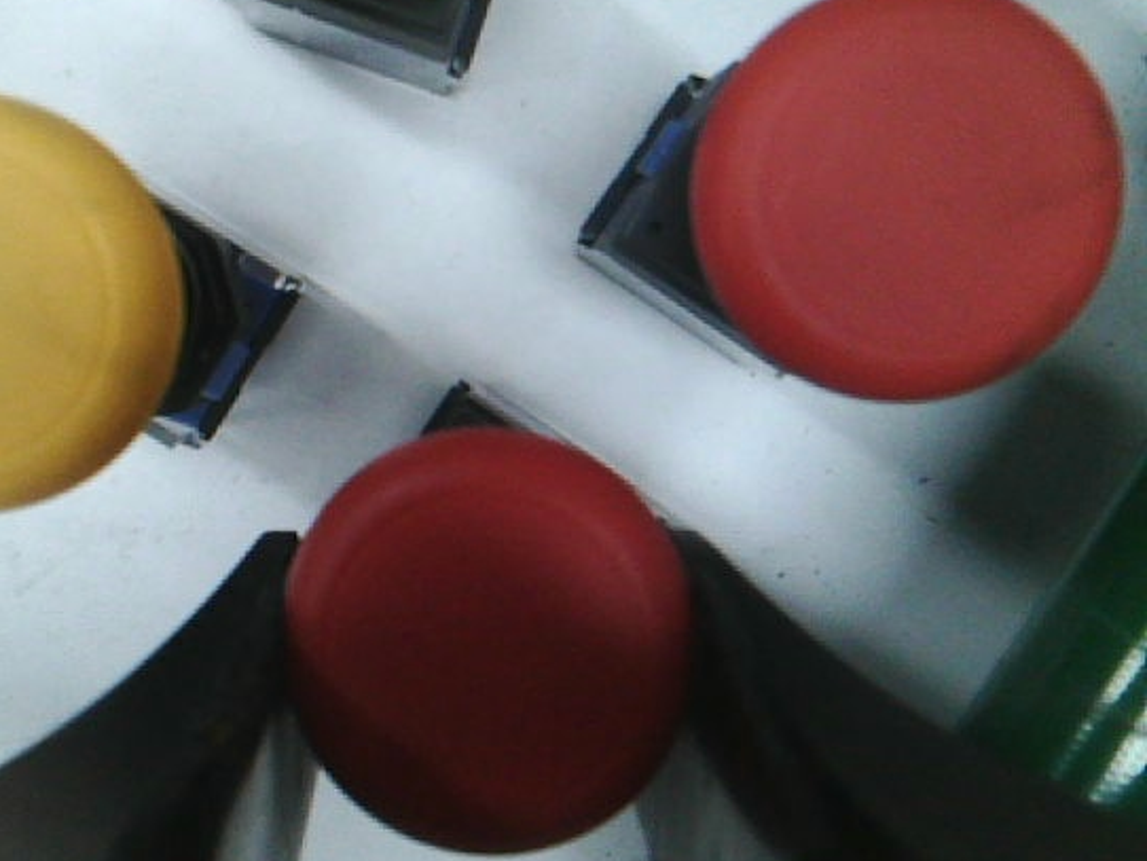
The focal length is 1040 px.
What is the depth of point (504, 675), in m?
0.095
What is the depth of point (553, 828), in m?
0.095
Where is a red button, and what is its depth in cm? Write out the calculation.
Pixel: (908, 166)
Edges: (713, 287), (1101, 93)
Size in the image = √((1101 − 713)² + (287 − 93)²) = 434 px
True size ≈ 3.7 cm
Distance = focal length × true size / size in the image = 1040 × 3.7 / 434 = 8.9 cm
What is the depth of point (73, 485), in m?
0.096
